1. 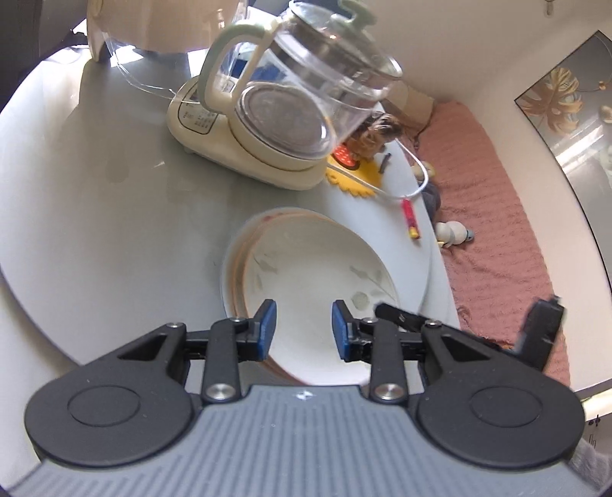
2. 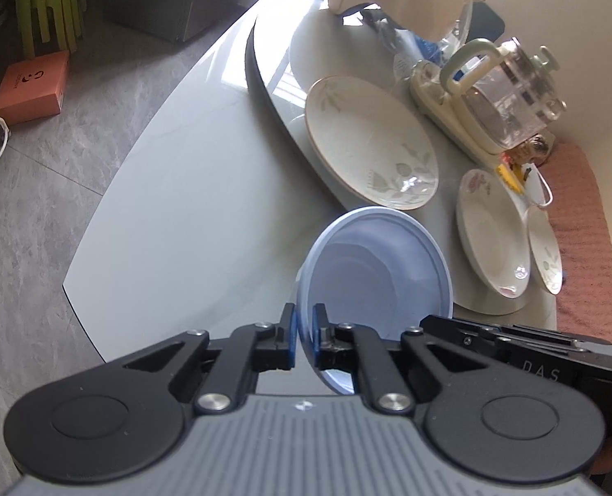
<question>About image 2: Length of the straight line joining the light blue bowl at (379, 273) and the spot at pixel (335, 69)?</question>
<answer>roughly 330 millimeters</answer>
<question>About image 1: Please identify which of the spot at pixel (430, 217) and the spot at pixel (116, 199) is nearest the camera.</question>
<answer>The spot at pixel (116, 199) sits closer.</answer>
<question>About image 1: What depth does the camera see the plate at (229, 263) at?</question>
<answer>Maybe 261 millimeters.</answer>
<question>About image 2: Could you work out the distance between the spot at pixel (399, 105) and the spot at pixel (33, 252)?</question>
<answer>About 1140 millimeters apart.</answer>
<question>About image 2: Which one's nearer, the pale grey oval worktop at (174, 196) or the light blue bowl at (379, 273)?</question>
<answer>Should be the light blue bowl.</answer>
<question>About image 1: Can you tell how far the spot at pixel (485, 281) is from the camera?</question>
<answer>Approximately 1298 millimeters.</answer>
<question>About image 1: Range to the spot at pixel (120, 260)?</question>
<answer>It's about 232 millimeters away.</answer>
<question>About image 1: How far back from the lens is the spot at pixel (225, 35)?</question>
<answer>Around 229 millimeters.</answer>
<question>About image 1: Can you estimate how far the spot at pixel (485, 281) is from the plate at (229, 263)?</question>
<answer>About 1461 millimeters.</answer>
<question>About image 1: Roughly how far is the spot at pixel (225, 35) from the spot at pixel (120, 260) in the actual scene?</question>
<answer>approx 239 millimeters</answer>
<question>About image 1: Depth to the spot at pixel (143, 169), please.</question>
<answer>It's about 289 millimeters away.</answer>
